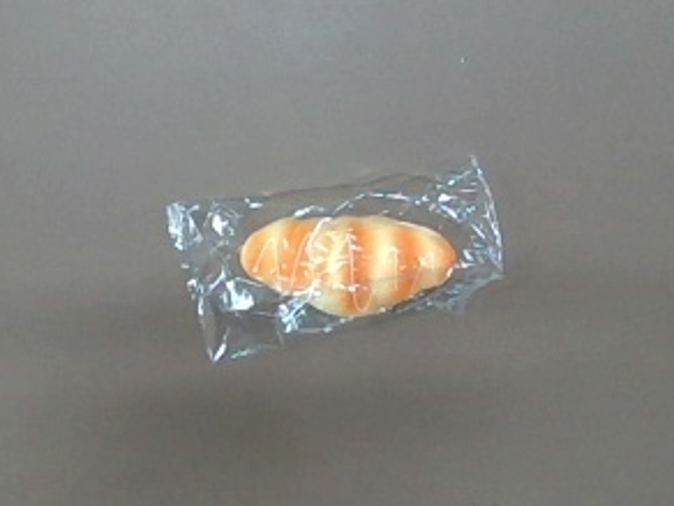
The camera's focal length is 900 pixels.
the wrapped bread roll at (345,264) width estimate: 6.4cm
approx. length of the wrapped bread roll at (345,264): 13.2cm
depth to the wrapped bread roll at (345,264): 55.0cm
